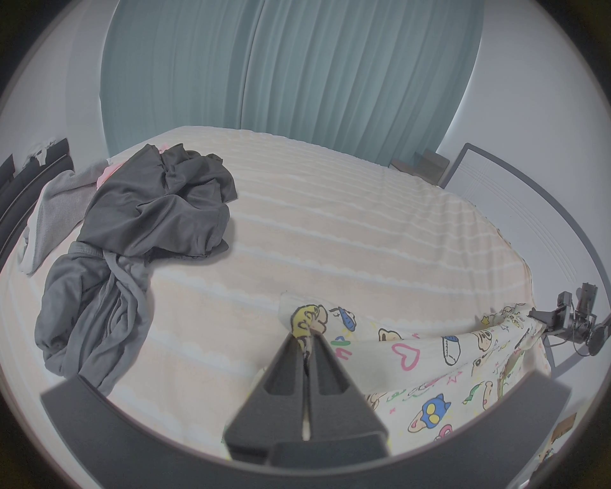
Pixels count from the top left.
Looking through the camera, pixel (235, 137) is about 694 mm away.
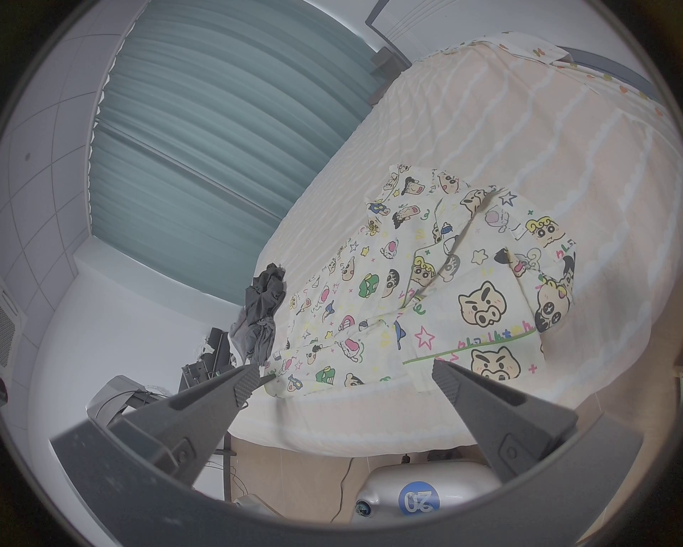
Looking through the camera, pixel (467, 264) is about 215 mm away.
